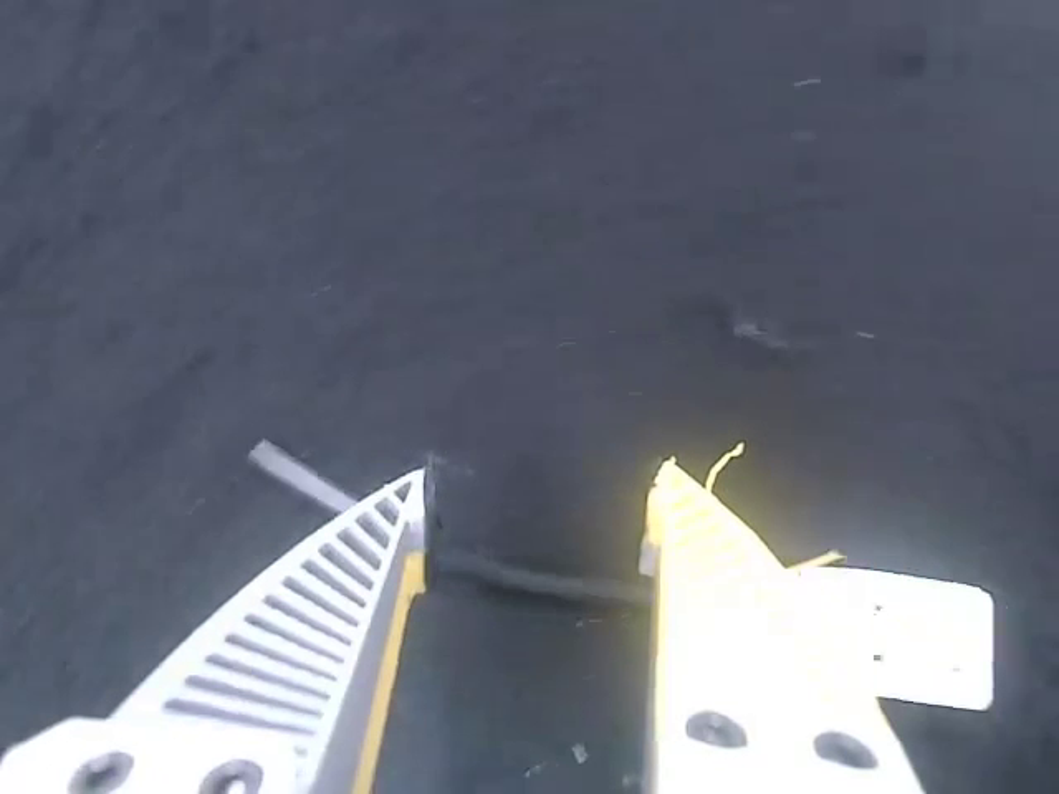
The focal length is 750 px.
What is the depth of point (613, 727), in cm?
17.5
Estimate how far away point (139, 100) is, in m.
0.188
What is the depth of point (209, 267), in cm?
18.2
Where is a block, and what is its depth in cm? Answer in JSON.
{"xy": [902, 637], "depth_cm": 19.5}
